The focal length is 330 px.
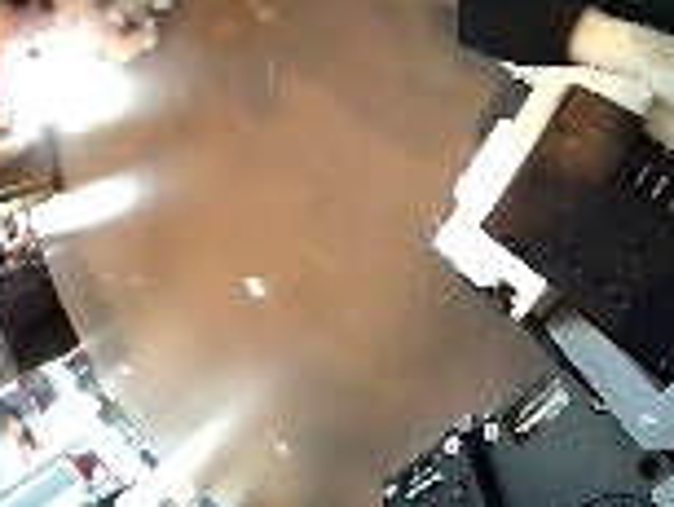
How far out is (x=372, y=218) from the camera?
0.124 m

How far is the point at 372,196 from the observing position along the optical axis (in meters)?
0.121

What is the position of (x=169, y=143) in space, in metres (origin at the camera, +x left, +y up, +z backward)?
(0.098, 0.062, -0.176)

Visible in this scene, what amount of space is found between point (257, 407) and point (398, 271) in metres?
0.162

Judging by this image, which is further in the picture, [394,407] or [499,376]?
[394,407]

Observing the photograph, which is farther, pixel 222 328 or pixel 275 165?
pixel 222 328

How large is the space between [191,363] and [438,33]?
0.274 m

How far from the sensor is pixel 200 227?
0.601ft

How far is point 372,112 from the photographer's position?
0.359 feet

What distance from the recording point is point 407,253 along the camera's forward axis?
0.398ft

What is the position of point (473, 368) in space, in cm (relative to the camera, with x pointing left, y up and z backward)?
(-5.4, -4.7, -12.3)

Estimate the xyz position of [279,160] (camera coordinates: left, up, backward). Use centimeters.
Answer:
(2.5, 3.9, -13.8)

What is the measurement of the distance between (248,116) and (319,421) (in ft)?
0.562

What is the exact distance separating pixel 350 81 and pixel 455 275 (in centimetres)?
7.9

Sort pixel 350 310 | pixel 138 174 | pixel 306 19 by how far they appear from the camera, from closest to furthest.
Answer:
1. pixel 306 19
2. pixel 350 310
3. pixel 138 174

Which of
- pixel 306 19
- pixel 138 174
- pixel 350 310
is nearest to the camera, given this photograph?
pixel 306 19

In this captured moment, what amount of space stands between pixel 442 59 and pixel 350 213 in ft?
0.214

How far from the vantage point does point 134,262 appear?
25.0 cm

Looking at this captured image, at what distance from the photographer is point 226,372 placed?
8.93 inches

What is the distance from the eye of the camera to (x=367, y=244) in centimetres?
12.9

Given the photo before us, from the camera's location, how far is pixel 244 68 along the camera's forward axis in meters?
0.131

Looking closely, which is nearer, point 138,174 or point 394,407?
point 394,407

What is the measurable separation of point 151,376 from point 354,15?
1.243 feet
